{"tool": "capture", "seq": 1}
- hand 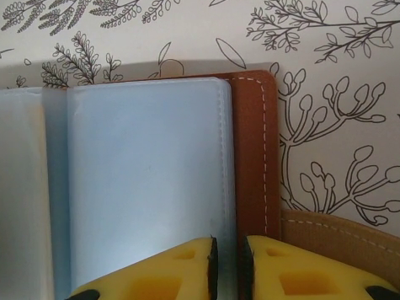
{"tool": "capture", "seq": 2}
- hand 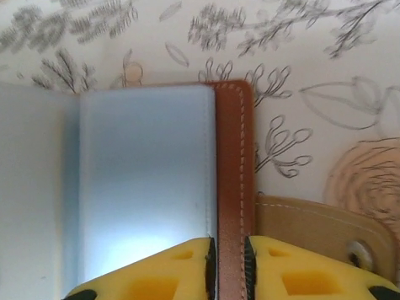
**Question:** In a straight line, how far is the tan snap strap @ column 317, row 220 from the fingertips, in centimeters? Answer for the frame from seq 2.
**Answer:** 3.2 centimeters

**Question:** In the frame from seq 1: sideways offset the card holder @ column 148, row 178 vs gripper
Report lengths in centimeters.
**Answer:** 2.5 centimeters left

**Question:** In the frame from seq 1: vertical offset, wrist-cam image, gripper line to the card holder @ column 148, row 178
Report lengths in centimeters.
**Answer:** 1.5 centimeters up

